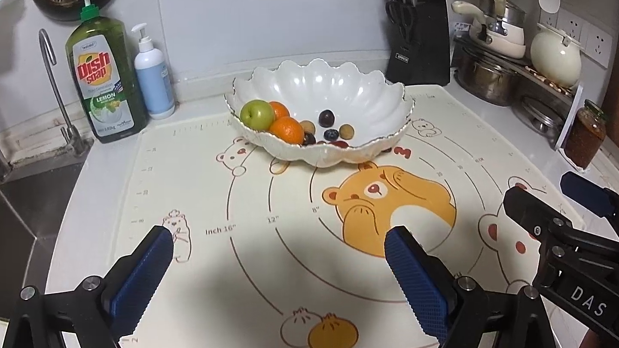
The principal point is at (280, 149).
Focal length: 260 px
Input: Determine the vector, in centimeters, from the camera's origin to the green apple, with components along x forward, y left, z up.
Output: 34.1, 2.8, 5.1
